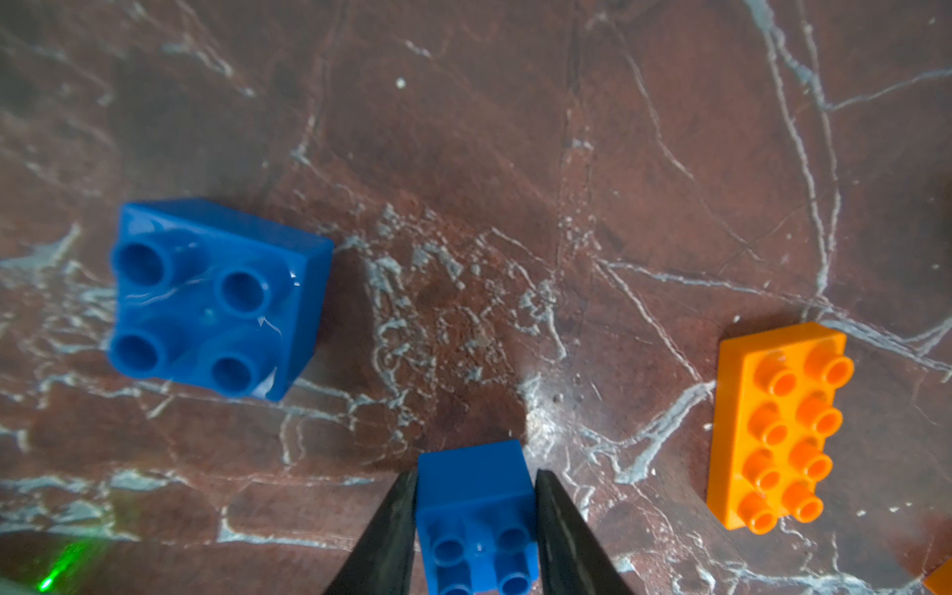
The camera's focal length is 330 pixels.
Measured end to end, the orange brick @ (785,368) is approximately 2.5 inches.
